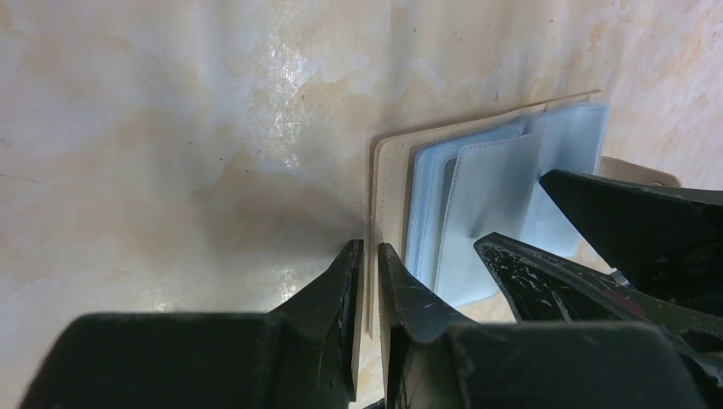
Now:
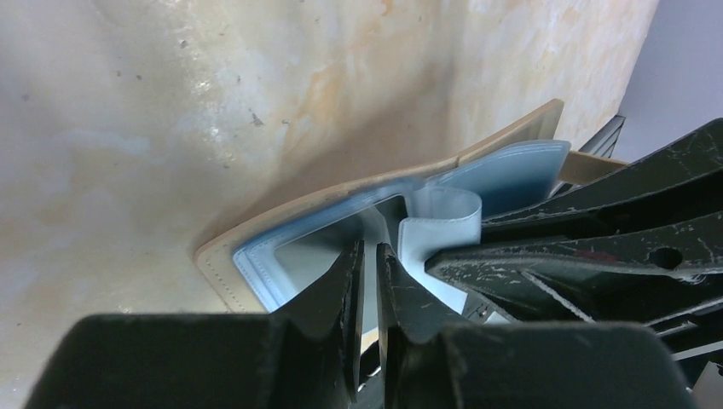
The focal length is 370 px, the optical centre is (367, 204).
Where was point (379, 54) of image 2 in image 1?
[574, 79]
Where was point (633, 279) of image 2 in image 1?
moved
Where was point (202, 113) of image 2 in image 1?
[475, 77]
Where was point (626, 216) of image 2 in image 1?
moved
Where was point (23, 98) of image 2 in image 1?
[413, 29]
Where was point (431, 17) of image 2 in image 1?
[613, 63]
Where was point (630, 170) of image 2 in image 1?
moved
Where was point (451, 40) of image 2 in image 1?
[618, 87]
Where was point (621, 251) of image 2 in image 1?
moved
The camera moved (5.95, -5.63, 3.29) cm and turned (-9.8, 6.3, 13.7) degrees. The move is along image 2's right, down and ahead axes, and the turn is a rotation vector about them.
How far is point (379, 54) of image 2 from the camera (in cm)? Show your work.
Match in image 1: (574, 79)
Lens distortion: small
Without the rotation = (574, 79) rotated by (9.8, -6.3, -13.7) degrees = (495, -31)
Disparity in x = 495 − 379 = 116 px
Pixels from centre = 495 − 367 = 128 px
Depth = (focal length × move right − pixels from centre × move ahead) ÷ disparity = (370 × 5.95 − 128 × 3.29) ÷ 116 = (2201.5 − 421.12) ÷ 116 = 1780.38 ÷ 116 = 15.3 cm
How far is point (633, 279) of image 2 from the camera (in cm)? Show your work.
Match in image 1: it moved, so can't triangulate
Estimated depth ≈ 14.3 cm
